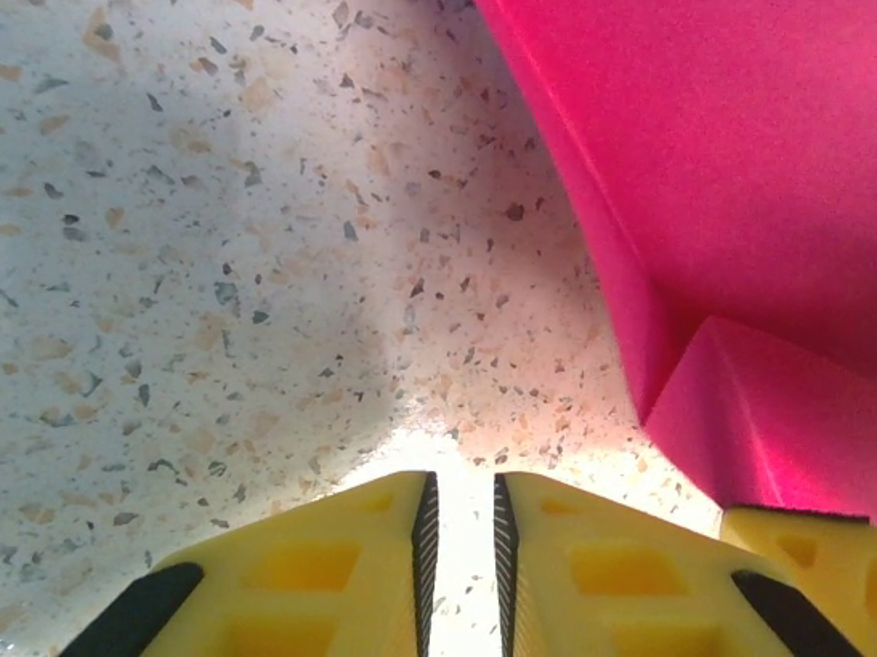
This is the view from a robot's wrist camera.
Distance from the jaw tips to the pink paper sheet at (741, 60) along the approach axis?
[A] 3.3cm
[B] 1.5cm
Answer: [A] 3.3cm
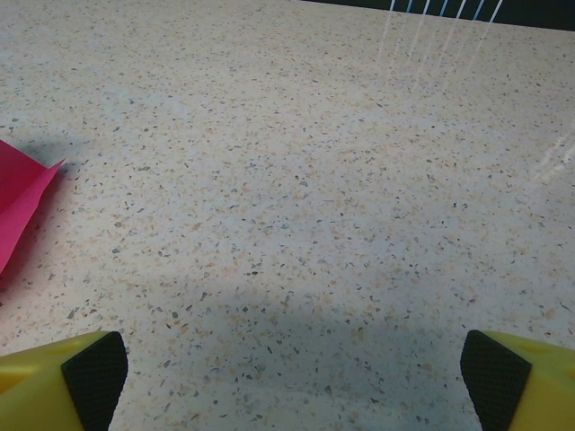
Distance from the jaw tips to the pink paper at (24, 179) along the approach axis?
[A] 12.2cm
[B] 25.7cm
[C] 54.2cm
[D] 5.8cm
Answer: [A] 12.2cm
